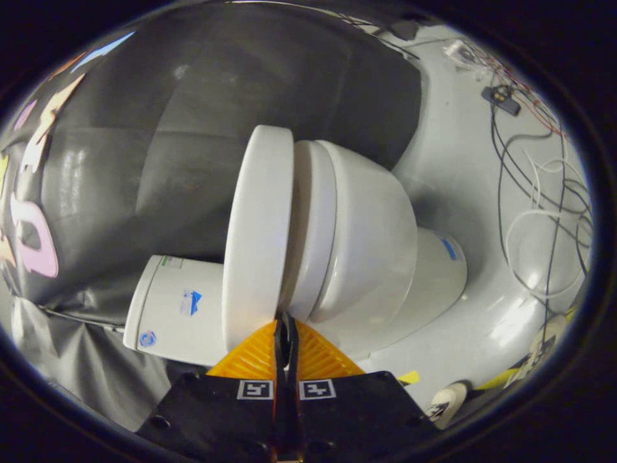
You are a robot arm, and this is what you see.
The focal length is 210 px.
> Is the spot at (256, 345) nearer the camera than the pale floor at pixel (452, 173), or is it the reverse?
The spot at (256, 345).
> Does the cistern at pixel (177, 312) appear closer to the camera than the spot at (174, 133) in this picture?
No.
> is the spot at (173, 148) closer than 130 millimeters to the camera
No.
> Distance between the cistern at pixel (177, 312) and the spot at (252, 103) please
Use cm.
Approximately 56.0 centimeters.
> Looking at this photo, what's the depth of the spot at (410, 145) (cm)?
Approximately 49.6 centimeters.
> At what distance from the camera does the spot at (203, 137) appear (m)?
Approximately 0.320 meters.
